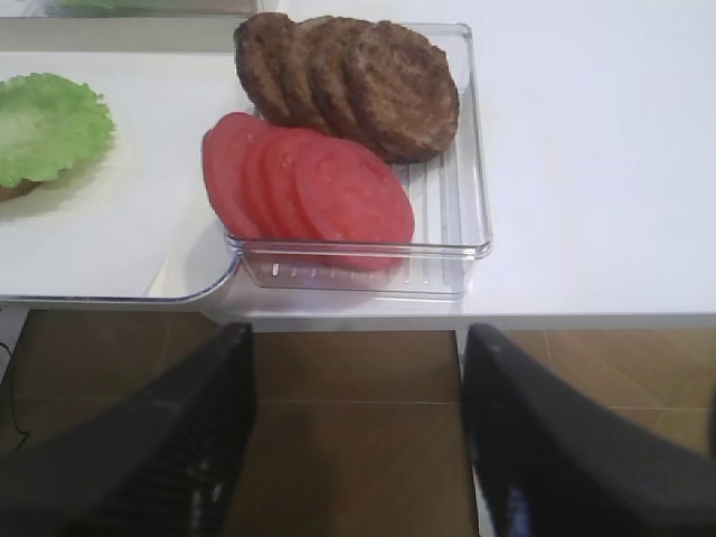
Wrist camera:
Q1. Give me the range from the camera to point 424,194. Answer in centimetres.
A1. That's 34.7 centimetres.

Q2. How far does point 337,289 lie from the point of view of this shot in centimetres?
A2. 30.1 centimetres from the camera.

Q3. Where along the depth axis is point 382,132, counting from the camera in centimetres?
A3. That's 32.0 centimetres.

